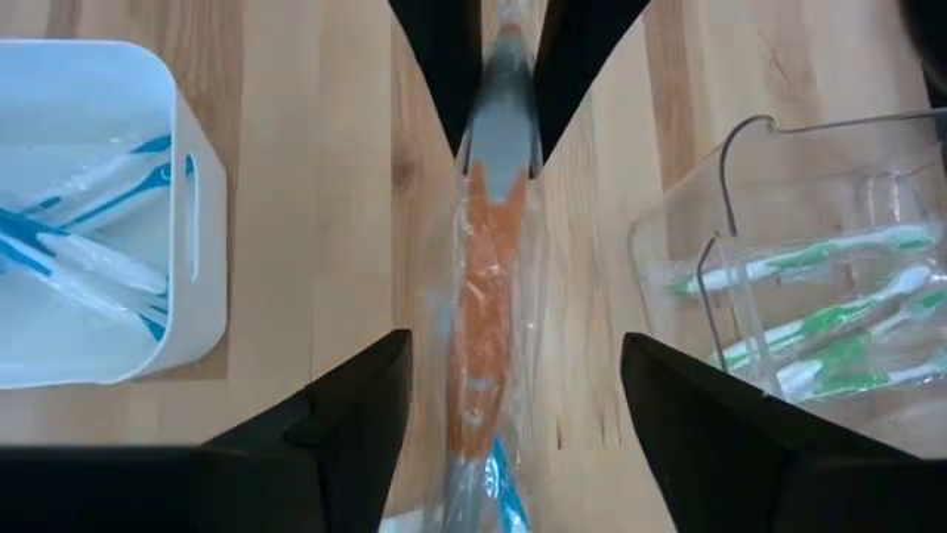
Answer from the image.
Query: Are the gripper fingertips closer than 300 millimeters to the toothbrush near (x=909, y=237)? Return a boolean.
Result: false
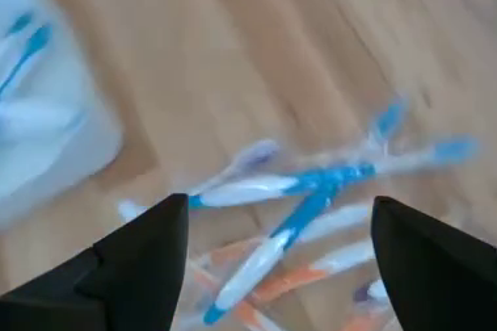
Query: Are the gripper fingertips closer than 400 millimeters to the toothbrush near (x=265, y=256)? Return a boolean.
Result: true
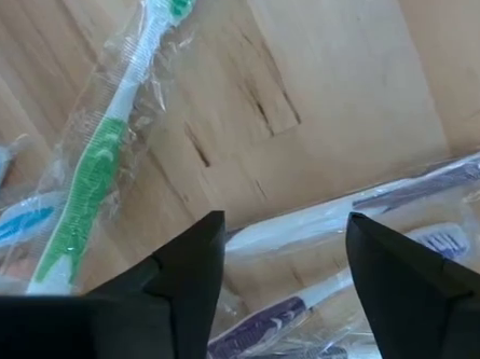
Query: Are the gripper fingertips closer than 140 millimeters to the toothbrush near (x=49, y=281)? Return a boolean.
Result: true
